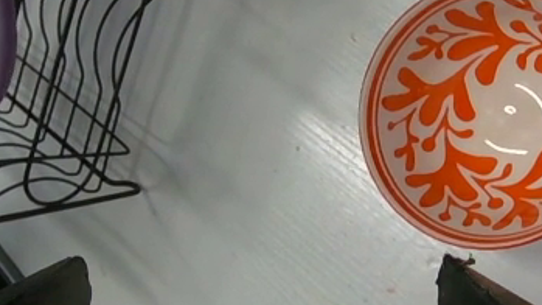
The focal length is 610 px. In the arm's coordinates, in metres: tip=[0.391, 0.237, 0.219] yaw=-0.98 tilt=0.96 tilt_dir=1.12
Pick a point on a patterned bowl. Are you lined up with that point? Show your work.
Patterned bowl: pixel (496, 106)
Where the gripper would land, going straight down: (483, 211)
Offset right in the image ≈ -0.003 m
Offset up in the image ≈ 0.049 m
Image right, in the arm's axes = (cos(yaw), sin(yaw)) = (cos(-0.98), sin(-0.98)) = (0.557, -0.830)
Image up, in the arm's axes = (-sin(yaw), cos(yaw)) = (0.830, 0.557)
Move = offset right × image right + offset up × image up = -0.003 × (0.557, -0.830) + 0.049 × (0.830, 0.557) = (0.039, 0.030) m
Target = tip + move = (0.391, 0.237) + (0.039, 0.030) = (0.430, 0.267) m
Distance to move = √(0.039² + 0.030²) = 0.049 m
Lined up (within 0.02 m)? 0.049 ≥ 0.02, so no
